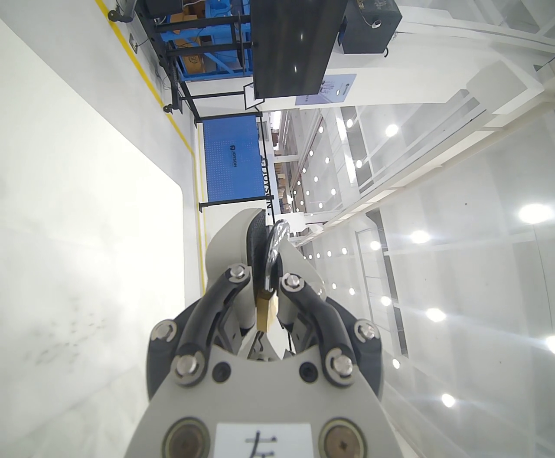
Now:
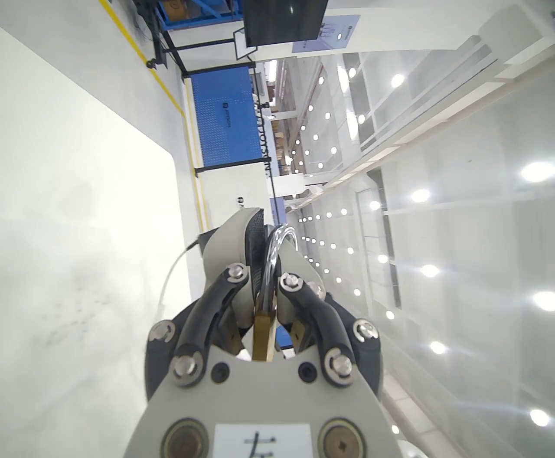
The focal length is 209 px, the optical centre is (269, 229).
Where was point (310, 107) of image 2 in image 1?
[311, 152]
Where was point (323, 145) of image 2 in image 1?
[323, 186]
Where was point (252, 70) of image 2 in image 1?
[259, 119]
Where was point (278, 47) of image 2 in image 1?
[282, 100]
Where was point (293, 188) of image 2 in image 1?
[294, 226]
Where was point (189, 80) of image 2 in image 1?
[201, 124]
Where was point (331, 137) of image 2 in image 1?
[330, 179]
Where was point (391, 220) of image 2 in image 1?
[392, 261]
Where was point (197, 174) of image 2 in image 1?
[201, 209]
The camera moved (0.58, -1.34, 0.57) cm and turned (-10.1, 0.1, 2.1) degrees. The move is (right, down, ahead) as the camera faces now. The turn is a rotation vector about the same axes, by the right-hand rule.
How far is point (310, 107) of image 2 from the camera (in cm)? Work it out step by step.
In image 1: (311, 152)
Lens distortion: small
Corrected for the turn = (311, 152) rotated by (10.1, -0.1, -2.1) degrees = (310, 105)
Shift in y = 105 − 107 = -2 px, too small to triangulate
Depth by eye ≈ 668.0 cm
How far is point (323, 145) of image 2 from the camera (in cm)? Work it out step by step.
In image 1: (323, 186)
Lens distortion: small
Corrected for the turn = (323, 186) rotated by (10.1, -0.1, -2.1) degrees = (323, 144)
Shift in y = 144 − 145 = -1 px, too small to triangulate
Depth by eye ≈ 691.0 cm
